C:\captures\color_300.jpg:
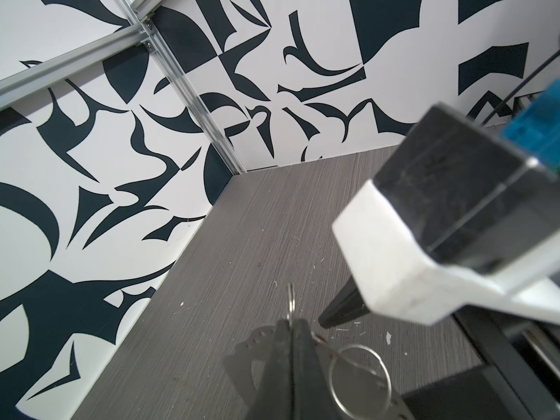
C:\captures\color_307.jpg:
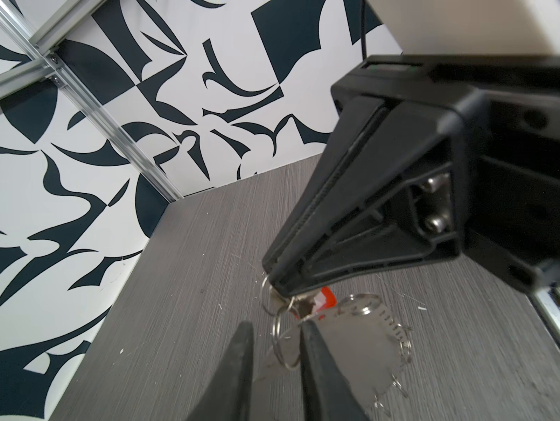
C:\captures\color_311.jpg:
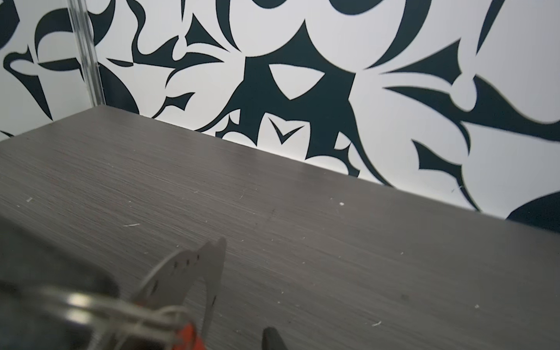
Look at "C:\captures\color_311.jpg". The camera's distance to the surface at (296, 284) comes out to 329 mm.
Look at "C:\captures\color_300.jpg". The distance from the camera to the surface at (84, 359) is 462 mm.
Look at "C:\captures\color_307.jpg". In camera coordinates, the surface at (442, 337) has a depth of 258 mm.
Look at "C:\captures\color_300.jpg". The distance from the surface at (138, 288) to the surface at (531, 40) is 903 mm.
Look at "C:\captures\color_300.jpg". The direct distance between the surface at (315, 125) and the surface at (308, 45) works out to 182 mm.
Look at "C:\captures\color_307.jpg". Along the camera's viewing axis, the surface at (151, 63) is 532 mm out.
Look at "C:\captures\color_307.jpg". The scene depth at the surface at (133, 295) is 524 mm.
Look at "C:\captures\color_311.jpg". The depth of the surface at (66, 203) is 363 mm.
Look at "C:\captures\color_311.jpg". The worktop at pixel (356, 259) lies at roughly 384 mm from the camera.
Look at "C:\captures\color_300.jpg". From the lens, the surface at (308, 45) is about 511 mm away.
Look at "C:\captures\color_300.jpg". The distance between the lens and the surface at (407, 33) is 438 mm.
